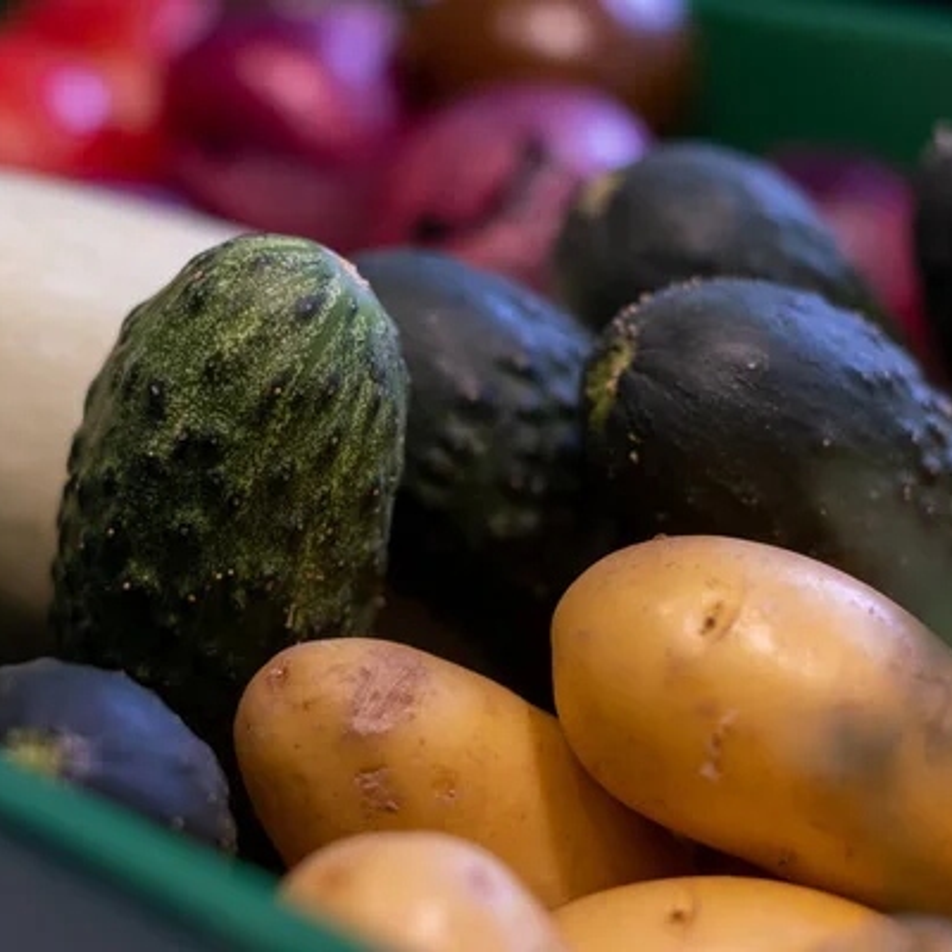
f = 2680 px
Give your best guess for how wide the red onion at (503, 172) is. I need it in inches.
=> Probably around 2.8 inches.
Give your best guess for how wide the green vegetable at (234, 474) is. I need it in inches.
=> Probably around 2.1 inches.
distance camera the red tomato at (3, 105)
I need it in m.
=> The camera is 0.723 meters from the red tomato at (3, 105).
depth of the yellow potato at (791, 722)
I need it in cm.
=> 39.2 centimeters, roughly.
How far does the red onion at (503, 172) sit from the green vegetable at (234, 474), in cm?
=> I get 23.3 centimeters.
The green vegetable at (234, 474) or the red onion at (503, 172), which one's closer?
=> Pretty sure it's the green vegetable.
